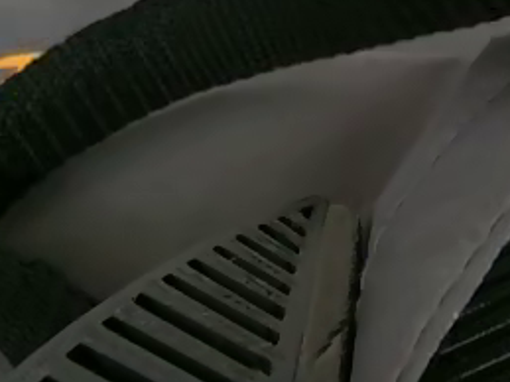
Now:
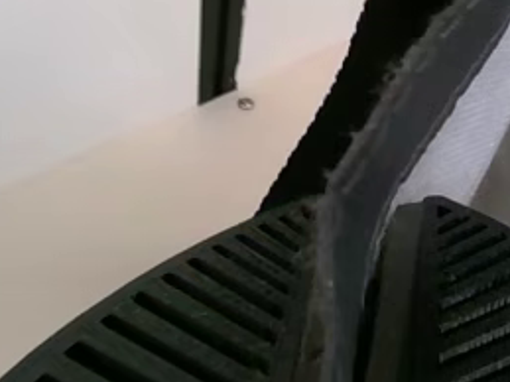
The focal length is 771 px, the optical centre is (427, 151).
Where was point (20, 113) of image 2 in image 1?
out of view
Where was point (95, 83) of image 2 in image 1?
out of view
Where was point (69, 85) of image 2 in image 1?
out of view
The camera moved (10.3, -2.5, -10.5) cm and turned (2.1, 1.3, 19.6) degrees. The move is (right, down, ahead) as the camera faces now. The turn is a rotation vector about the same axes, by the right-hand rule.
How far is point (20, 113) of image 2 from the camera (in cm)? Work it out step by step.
Same point in image 1: out of view, so can't triangulate
Depth ≈ 53.0 cm
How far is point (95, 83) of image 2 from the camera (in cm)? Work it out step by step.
Same point in image 1: out of view, so can't triangulate
Depth ≈ 56.3 cm
